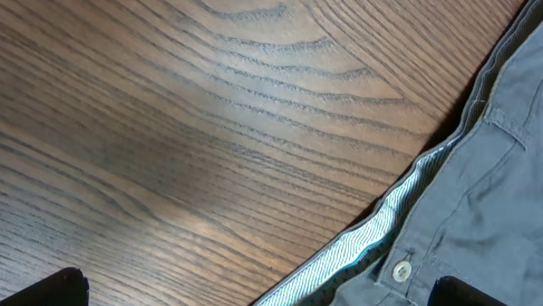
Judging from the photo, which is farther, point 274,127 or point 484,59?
point 484,59

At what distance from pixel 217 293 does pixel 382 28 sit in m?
0.186

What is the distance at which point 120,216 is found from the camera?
192mm

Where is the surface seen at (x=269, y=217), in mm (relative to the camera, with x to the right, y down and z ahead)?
(-2, 39, 219)

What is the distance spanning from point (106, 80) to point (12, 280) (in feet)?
0.382

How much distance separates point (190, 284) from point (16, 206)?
0.334ft

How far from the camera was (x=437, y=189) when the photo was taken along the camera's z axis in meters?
0.252

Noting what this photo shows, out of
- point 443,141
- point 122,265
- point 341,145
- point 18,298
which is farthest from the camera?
point 443,141

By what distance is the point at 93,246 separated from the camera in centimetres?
19.1

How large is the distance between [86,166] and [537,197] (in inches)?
12.57

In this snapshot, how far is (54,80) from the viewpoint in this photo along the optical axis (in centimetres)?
16.7

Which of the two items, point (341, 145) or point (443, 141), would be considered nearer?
point (341, 145)

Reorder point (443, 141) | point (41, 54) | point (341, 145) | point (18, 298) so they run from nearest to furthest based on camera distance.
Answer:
1. point (18, 298)
2. point (41, 54)
3. point (341, 145)
4. point (443, 141)

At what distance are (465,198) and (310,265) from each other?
124mm

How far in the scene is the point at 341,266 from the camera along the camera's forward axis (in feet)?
0.795

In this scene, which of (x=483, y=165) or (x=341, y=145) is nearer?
(x=341, y=145)

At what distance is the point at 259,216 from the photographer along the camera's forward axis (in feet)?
0.710

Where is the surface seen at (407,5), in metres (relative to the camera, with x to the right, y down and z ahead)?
(0.078, -0.085, 0.212)

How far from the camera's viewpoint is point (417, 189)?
24.5 cm

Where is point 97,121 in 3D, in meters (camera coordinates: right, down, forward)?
(-0.086, -0.016, 0.177)

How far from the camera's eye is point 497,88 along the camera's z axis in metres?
0.246

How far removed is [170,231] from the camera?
0.662 feet

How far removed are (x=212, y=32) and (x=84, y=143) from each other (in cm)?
8.5
